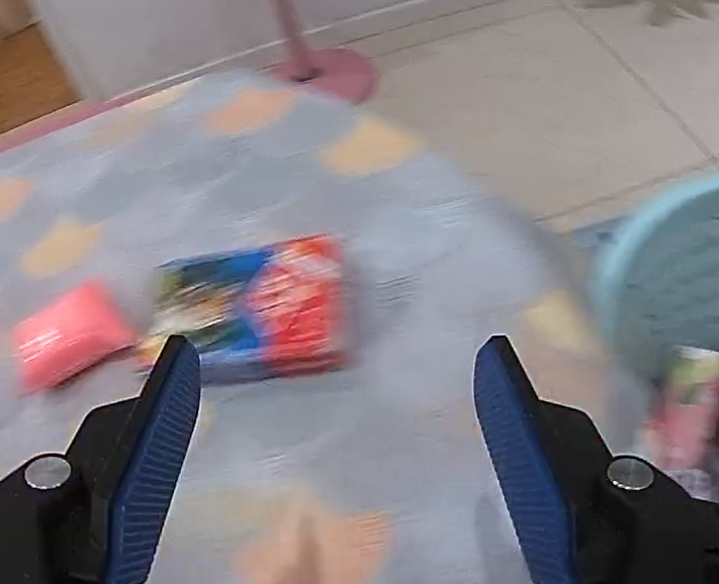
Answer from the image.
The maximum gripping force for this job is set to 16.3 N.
[request] Which has the lower depth value, the basket at pixel (x=648, y=255) or the surface at (x=237, y=338)?
[reply] The surface at (x=237, y=338)
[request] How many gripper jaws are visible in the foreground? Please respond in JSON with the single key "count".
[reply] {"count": 2}
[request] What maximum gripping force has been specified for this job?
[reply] 16.3 N
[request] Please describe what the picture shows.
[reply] A two-jawed gripper with blue pads is positioned over a table with a grey, orange and yellow patterned covering, on which lie a pink item and a red and blue package, with a teal container to the right.
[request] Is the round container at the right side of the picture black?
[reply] No, the container is light teal.
[request] The surface at (x=7, y=224) or the surface at (x=190, y=284), which one's closer?
[reply] The surface at (x=190, y=284)
[request] which one closer to camera, the surface at (x=648, y=299) or the surface at (x=421, y=13)?
[reply] The surface at (x=648, y=299)
